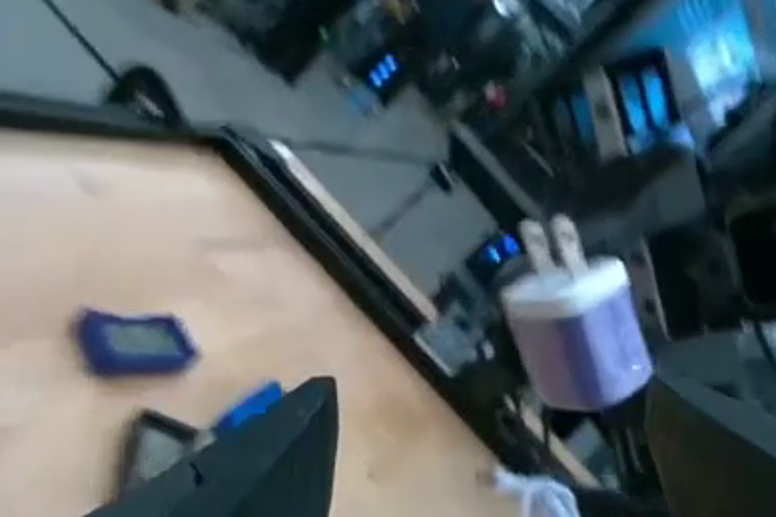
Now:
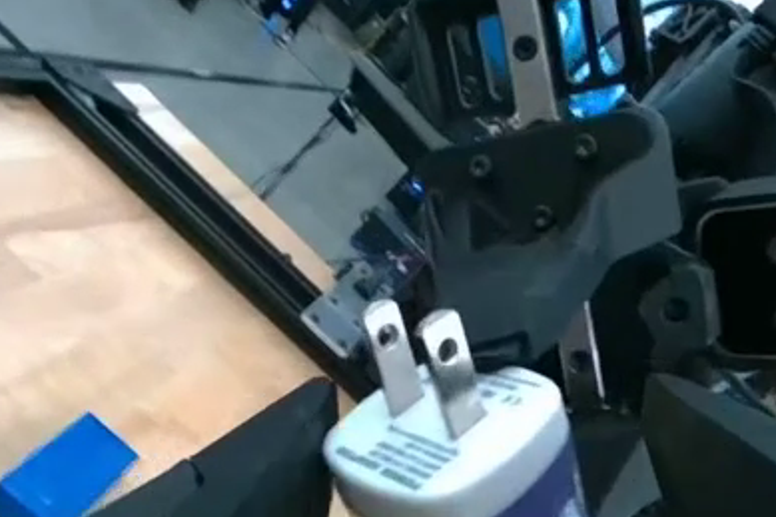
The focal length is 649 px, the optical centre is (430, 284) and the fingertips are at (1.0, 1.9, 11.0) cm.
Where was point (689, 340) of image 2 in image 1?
[721, 287]
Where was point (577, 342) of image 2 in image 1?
[646, 291]
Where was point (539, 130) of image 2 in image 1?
[615, 162]
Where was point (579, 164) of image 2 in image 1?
[638, 175]
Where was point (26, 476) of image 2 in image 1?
[240, 413]
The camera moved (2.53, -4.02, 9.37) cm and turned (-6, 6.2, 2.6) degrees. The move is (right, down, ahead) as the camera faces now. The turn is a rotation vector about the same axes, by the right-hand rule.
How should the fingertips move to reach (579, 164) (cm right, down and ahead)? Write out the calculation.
Match in image 1: (638, 175)
Lens distortion: small
With the camera's turn undone = (638, 175) rotated by (6, -6.2, -2.6) degrees = (560, 100)
Shift in y = 100 - 164 = -64 px
Pixels from centre = 100 - 284 = -184 px
Depth = (focal length × move down - pixels from centre × move ahead) / shift = (649 × (-4.02) - (-184) × 9.37) / (-64) = (-2608.98 - (-1724.08)) / (-64) = -884.9 / (-64) = 13.8 cm
Right of the camera = (x - centre x) × depth / focal length = (579 - 430) × 13.8 / 649 = 3.2 cm
Down from the camera = (y - centre y) × depth / focal length = (164 - 284) × 13.8 / 649 = -2.6 cm
From the fingertips = (right, down, depth) - fingertips = (3.2, -2.6, 13.8) - (1.0, 1.9, 11.0) = (2.2, -4.5, 2.8) cm
Between the fingers? no
